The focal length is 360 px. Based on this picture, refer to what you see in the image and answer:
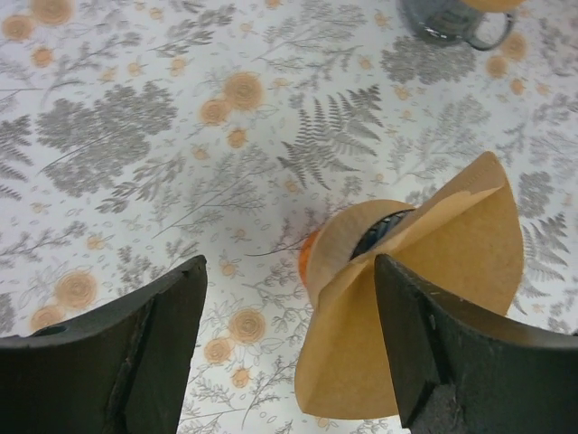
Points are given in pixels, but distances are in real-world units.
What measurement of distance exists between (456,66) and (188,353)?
18.80 inches

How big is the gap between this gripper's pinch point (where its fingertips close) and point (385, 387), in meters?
0.077

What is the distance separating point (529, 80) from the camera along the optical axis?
46.9 centimetres

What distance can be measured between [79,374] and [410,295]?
0.272 ft

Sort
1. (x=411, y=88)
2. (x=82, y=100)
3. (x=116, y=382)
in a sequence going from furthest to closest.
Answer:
1. (x=411, y=88)
2. (x=82, y=100)
3. (x=116, y=382)

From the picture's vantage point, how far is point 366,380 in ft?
0.539

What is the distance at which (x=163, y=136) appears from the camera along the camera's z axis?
0.388 meters

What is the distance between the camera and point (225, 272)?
0.390 metres

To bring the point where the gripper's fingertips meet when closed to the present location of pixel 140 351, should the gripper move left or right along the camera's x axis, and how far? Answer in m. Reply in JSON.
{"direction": "left", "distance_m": 0.035}

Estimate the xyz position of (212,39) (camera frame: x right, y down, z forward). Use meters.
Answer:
(-0.094, -0.205, 0.404)

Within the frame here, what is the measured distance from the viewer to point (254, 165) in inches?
15.86

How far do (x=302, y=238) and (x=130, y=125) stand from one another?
227mm

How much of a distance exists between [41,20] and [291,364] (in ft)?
1.515

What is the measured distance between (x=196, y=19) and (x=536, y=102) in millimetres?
447

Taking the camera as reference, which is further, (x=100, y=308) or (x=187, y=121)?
(x=187, y=121)

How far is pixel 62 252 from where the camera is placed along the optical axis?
0.365 m

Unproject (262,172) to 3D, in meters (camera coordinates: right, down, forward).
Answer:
(-0.037, -0.052, 0.404)

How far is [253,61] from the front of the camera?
0.410 meters

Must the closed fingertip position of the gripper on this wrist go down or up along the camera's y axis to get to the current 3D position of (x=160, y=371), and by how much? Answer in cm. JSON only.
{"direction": "down", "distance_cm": 2.2}

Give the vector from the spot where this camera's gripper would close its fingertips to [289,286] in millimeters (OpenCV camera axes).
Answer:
(-4, 57, 251)

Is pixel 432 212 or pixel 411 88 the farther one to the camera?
pixel 411 88

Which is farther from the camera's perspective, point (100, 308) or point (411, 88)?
point (411, 88)

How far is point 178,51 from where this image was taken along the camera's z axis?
39.7cm

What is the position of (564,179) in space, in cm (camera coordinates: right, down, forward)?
(36.2, -5.1, 46.8)

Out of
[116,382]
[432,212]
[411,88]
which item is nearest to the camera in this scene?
[116,382]

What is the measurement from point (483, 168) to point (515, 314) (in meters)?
0.382

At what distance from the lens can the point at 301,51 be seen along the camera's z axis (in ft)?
1.379
